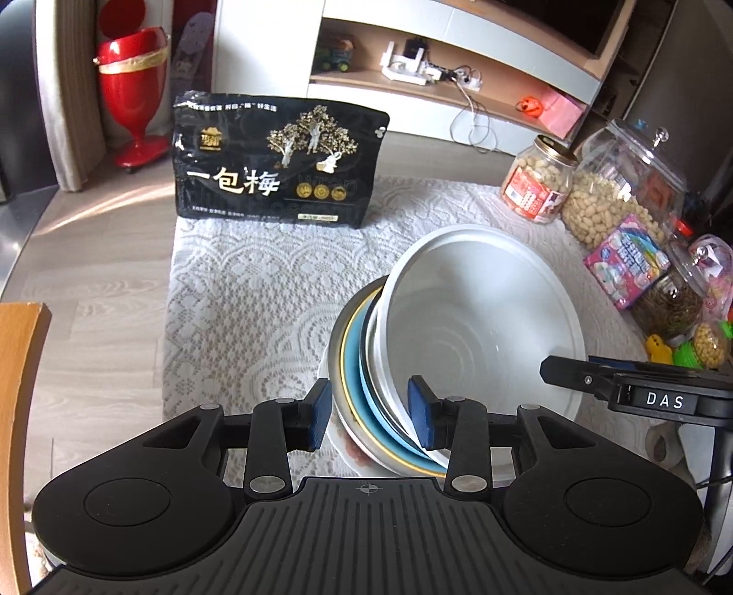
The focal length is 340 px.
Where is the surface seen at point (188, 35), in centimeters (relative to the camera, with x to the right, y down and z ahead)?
(-85.4, -126.3, 108.1)

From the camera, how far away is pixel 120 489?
0.05 meters

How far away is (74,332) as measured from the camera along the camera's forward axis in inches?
24.53

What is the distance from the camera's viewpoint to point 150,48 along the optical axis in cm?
72.3

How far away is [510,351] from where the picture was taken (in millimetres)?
209

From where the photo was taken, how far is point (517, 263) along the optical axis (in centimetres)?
20.0

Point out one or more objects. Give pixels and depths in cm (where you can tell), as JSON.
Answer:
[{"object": "black snack bag", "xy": [275, 170], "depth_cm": 34.8}, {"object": "lace tablecloth", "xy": [257, 284]}, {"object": "pink box", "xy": [628, 261], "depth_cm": 46.6}, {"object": "blue plate", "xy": [355, 366], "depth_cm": 16.2}, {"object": "large white bowl", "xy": [481, 321], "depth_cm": 21.4}]

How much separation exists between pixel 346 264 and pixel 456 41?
1571mm

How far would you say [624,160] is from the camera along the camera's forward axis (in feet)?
1.52

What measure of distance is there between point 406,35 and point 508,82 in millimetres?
779

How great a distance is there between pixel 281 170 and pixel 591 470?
1.234ft

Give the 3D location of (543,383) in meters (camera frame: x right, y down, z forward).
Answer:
(0.112, 0.053, 0.194)

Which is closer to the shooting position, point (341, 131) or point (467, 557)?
point (467, 557)

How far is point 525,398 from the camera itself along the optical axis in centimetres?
19.5

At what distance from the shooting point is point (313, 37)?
1.15m

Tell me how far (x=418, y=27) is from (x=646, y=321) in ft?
4.98

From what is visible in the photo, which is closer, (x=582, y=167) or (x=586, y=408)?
(x=586, y=408)
